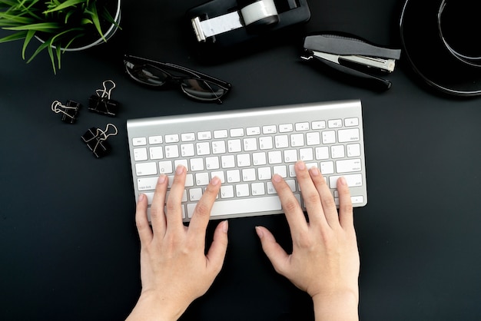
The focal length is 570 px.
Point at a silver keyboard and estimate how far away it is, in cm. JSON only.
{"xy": [249, 153], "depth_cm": 67.3}
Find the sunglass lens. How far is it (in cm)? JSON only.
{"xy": [202, 89], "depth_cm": 69.0}
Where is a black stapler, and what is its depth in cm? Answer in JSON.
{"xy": [352, 55], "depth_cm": 68.4}
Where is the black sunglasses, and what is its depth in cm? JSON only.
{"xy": [177, 76], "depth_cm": 69.4}
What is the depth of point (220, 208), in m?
0.681
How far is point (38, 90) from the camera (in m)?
0.699
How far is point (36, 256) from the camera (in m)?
0.715
